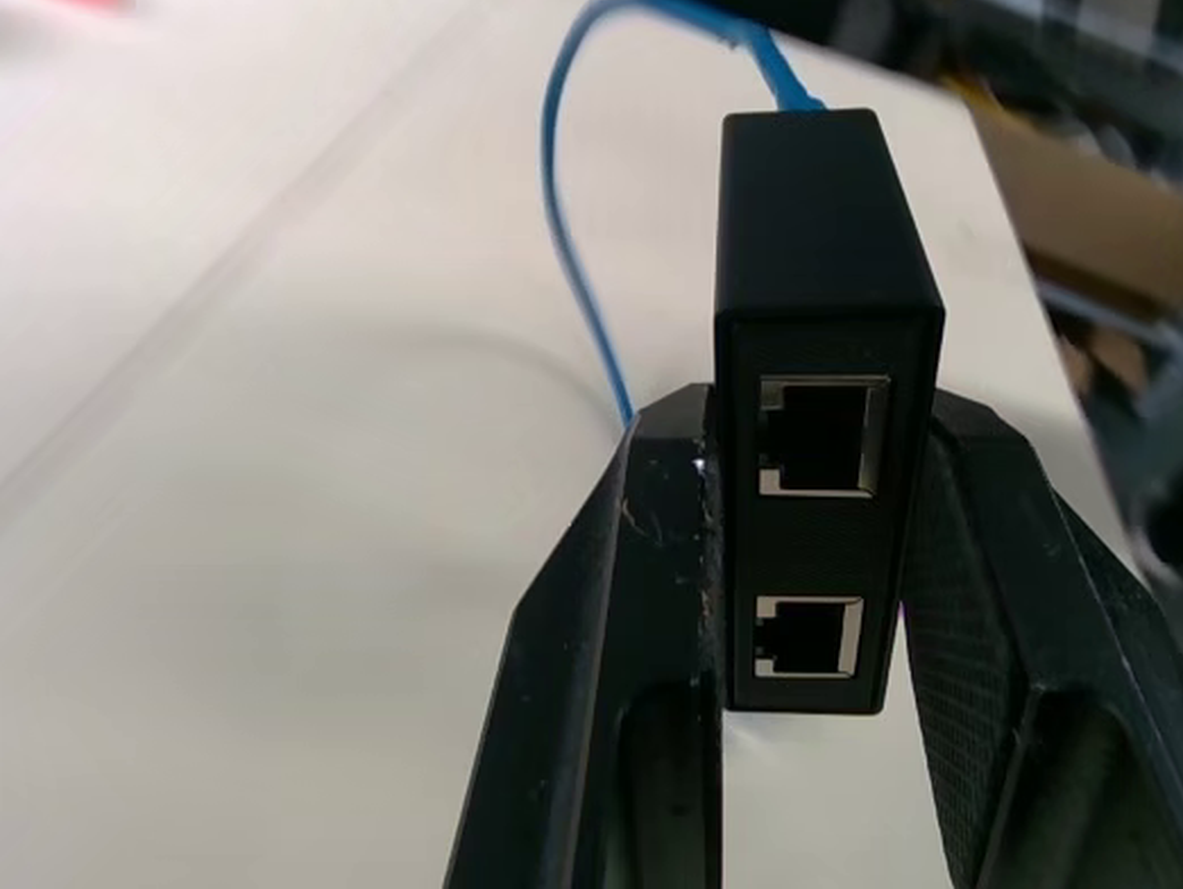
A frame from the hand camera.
Query: Tell me how long the small black box at (830, 309) is, end to end.
Result: Around 0.069m long.
Query: How much jaw opening does the small black box at (830, 309) require?
Result: I'd say 0.019m.
Query: Can you tell how far the small black box at (830, 309) is from the camera?
Result: It's roughly 0.076m from the lens.
